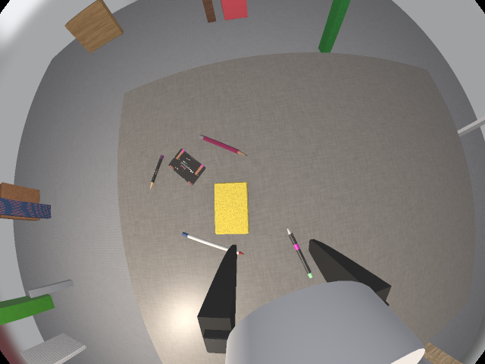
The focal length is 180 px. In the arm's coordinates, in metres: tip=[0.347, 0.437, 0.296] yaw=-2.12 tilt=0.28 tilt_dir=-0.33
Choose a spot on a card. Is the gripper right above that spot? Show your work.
Card: pixel (186, 167)
Going straight down, the gripper lands at: (263, 228)
Error right in the picture: about -0.175 m
Error up in the picture: about 0.146 m
Picture right, in the arm's axes = (cos(yaw), sin(yaw)) = (cos(-2.12), sin(-2.12)) = (-0.522, -0.853)
Picture up, in the arm's axes = (-sin(yaw), cos(yaw)) = (0.853, -0.522)
Move = error right * picture right + error up * picture up = -0.175 * (-0.522, -0.853) + 0.146 * (0.853, -0.522) = (0.216, 0.073) m
Goal = tip + move = (0.347, 0.437) + (0.216, 0.073) = (0.563, 0.510) m
Length of the move = sqrt(0.216^2 + 0.073^2) = 0.228 m
Lined up (within 0.02 m)? 0.228 >= 0.02, so no
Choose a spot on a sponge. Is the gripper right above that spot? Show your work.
Sponge: pixel (231, 208)
Going straight down, the gripper lands at: (263, 228)
Error right in the picture: about -0.066 m
Error up in the picture: about 0.046 m
Picture right, in the arm's axes = (cos(yaw), sin(yaw)) = (cos(-2.12), sin(-2.12)) = (-0.522, -0.853)
Picture up, in the arm's axes = (-sin(yaw), cos(yaw)) = (0.853, -0.522)
Move = error right * picture right + error up * picture up = -0.066 * (-0.522, -0.853) + 0.046 * (0.853, -0.522) = (0.074, 0.032) m
Goal = tip + move = (0.347, 0.437) + (0.074, 0.032) = (0.421, 0.469) m
Length of the move = sqrt(0.074^2 + 0.032^2) = 0.081 m
Lined up (within 0.02 m)? 0.081 >= 0.02, so no
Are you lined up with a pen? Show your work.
Pen: pixel (299, 253)
Going straight down, the gripper lands at: (263, 228)
Error right in the picture: about 0.078 m
Error up in the picture: about -0.060 m
Picture right, in the arm's axes = (cos(yaw), sin(yaw)) = (cos(-2.12), sin(-2.12)) = (-0.522, -0.853)
Picture up, in the arm's axes = (-sin(yaw), cos(yaw)) = (0.853, -0.522)
Move = error right * picture right + error up * picture up = 0.078 * (-0.522, -0.853) + (-0.060) * (0.853, -0.522) = (-0.092, -0.035) m
Goal = tip + move = (0.347, 0.437) + (-0.092, -0.035) = (0.255, 0.402) m
Length of the move = sqrt((-0.092)^2 + (-0.035)^2) = 0.098 m
Lined up (within 0.02 m)? 0.098 >= 0.02, so no
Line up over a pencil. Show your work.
Pencil: pixel (221, 145)
Going straight down, the gripper lands at: (263, 228)
Error right in the picture: about -0.088 m
Error up in the picture: about 0.192 m
Picture right, in the arm's axes = (cos(yaw), sin(yaw)) = (cos(-2.12), sin(-2.12)) = (-0.522, -0.853)
Picture up, in the arm's axes = (-sin(yaw), cos(yaw)) = (0.853, -0.522)
Move = error right * picture right + error up * picture up = -0.088 * (-0.522, -0.853) + 0.192 * (0.853, -0.522) = (0.210, -0.025) m
Goal = tip + move = (0.347, 0.437) + (0.210, -0.025) = (0.557, 0.412) m
Length of the move = sqrt(0.210^2 + (-0.025)^2) = 0.211 m
Lined up before moving (within 0.02 m)? 0.211 >= 0.02, so no
